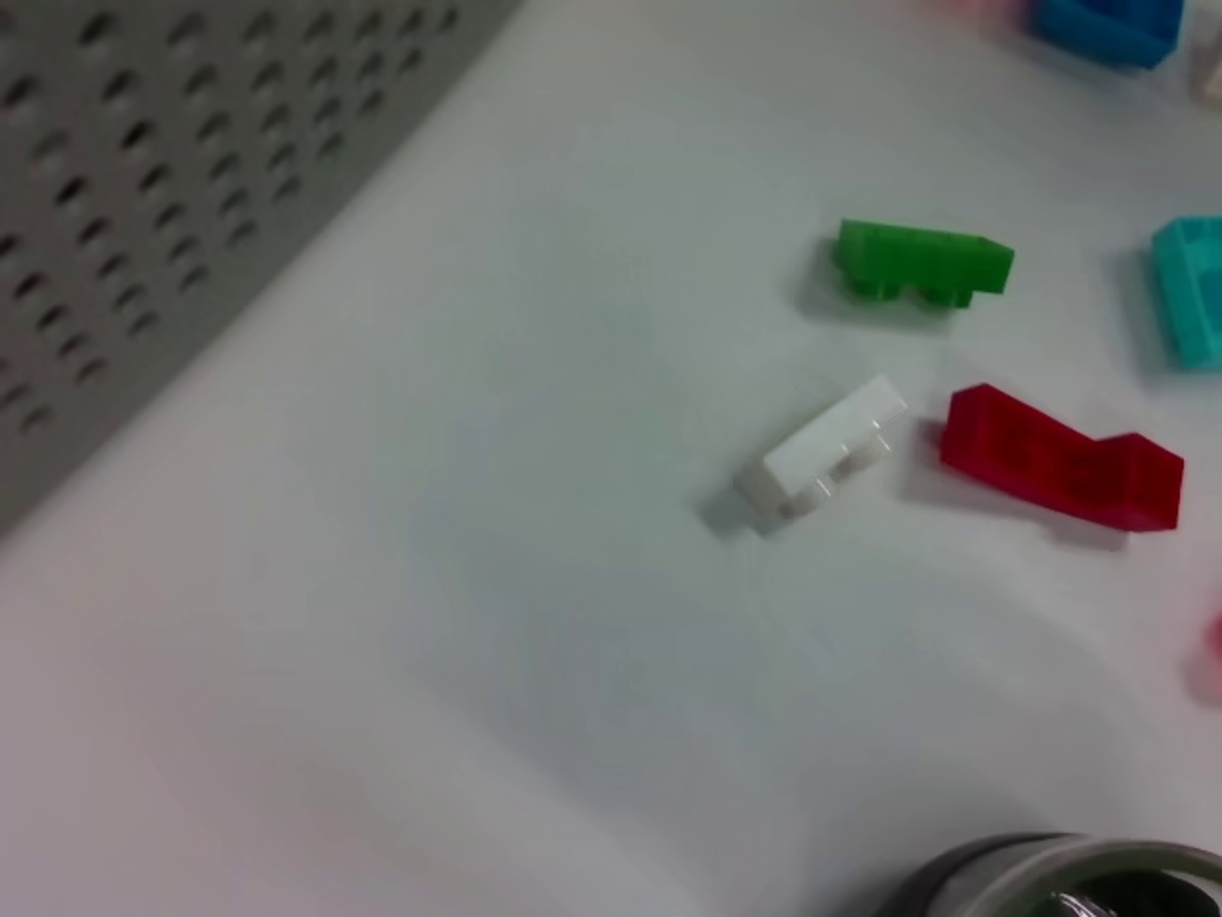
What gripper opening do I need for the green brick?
~0.5 in.
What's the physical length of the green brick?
~1.3 in.
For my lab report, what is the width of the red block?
~0.6 in.
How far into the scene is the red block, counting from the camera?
~9.1 in.
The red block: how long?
~1.9 in.
